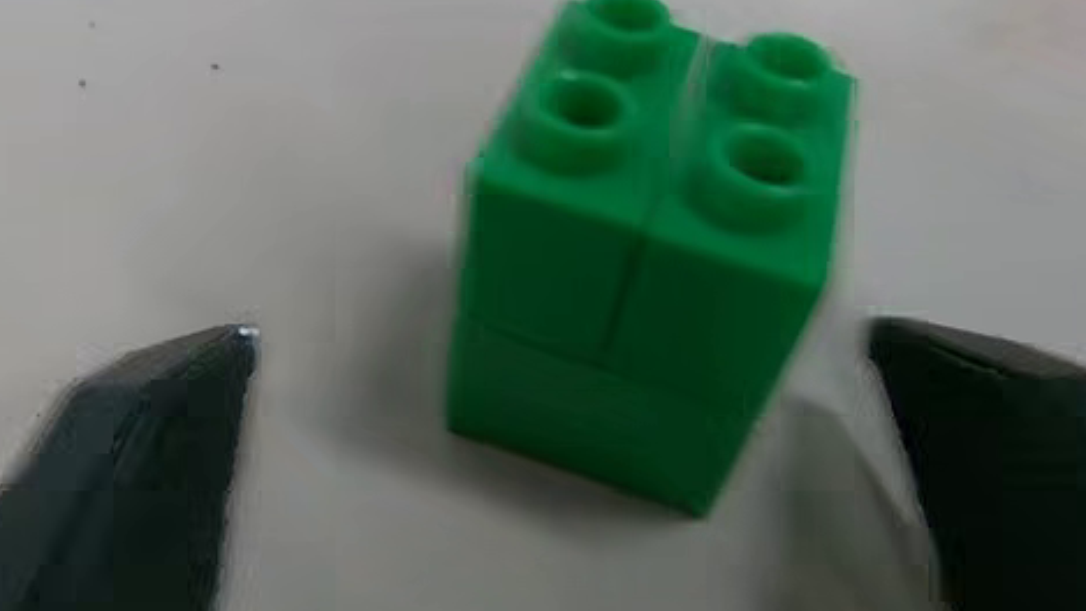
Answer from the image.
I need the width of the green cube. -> 0.032 meters
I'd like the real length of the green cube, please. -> 0.050 meters
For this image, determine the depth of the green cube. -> 0.082 meters
